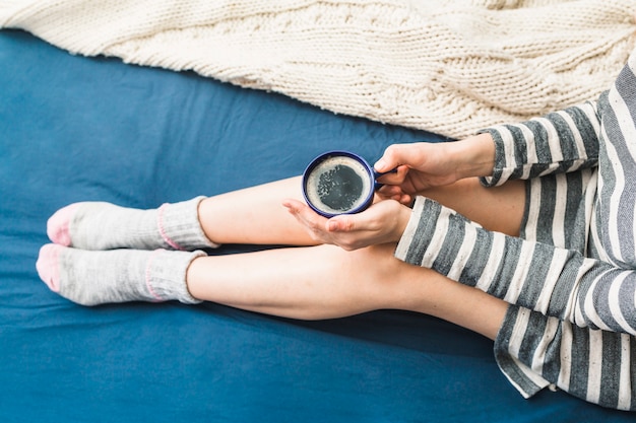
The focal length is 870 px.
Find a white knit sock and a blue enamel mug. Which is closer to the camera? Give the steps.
White knit sock: pixel (128, 227), depth: about 133.7 cm
Blue enamel mug: pixel (339, 184), depth: about 107.5 cm
Compare the depths: 107.5 < 133.7
Closer: blue enamel mug
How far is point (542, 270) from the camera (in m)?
1.110
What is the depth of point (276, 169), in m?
1.359
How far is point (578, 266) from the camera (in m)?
1.110
